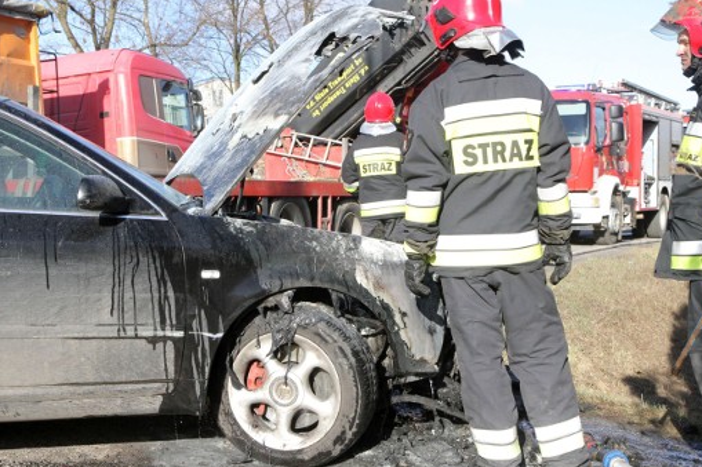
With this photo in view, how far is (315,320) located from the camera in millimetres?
3662

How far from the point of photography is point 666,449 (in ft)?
13.7

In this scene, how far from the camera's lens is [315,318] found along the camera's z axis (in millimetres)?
3668

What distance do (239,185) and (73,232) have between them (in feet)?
3.61

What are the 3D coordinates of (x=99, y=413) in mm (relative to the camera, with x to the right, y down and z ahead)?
(-1077, 775, 3493)

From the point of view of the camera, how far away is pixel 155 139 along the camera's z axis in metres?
11.9

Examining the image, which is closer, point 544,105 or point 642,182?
point 544,105

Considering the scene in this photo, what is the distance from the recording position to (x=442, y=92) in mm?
3536

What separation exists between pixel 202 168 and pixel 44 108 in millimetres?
7986

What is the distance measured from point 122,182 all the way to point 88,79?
8.87 m

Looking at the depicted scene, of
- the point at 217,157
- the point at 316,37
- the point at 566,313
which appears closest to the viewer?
the point at 217,157

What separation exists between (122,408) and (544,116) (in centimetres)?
218

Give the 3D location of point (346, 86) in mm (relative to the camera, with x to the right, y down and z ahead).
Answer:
(-57, -1948, 10950)

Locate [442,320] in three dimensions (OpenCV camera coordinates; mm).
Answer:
(439, 420, 4001)

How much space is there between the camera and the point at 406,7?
34.5 feet

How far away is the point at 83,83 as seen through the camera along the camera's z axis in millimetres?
11865

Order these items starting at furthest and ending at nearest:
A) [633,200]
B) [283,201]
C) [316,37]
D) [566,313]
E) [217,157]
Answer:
[633,200]
[283,201]
[566,313]
[316,37]
[217,157]

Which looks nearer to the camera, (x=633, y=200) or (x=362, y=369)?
(x=362, y=369)

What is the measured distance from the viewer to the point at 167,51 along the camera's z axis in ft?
77.9

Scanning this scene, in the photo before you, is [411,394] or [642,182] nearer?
[411,394]

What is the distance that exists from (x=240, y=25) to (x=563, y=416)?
2106cm

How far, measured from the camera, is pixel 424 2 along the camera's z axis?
10275 millimetres

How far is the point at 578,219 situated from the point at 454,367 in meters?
11.2
